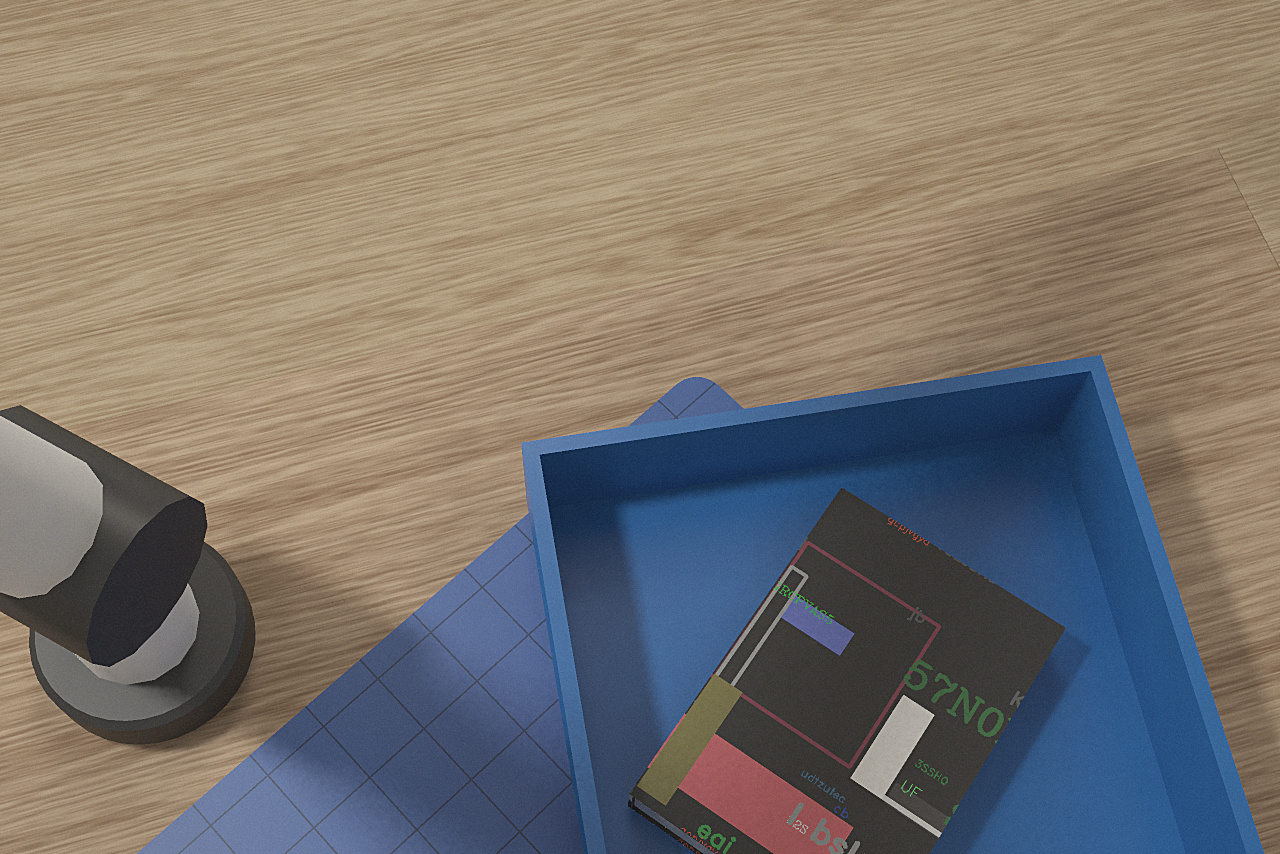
What is the direct line distance between the point at <696, 589> and the book at pixel <849, 700>?
10.3 cm.
Find the distance between the book at pixel <849, 700> and the camera.
81.8 cm.
What is the true 3D distance from the point at <1008, 470> to the point at <325, 471>?
36.9 cm.
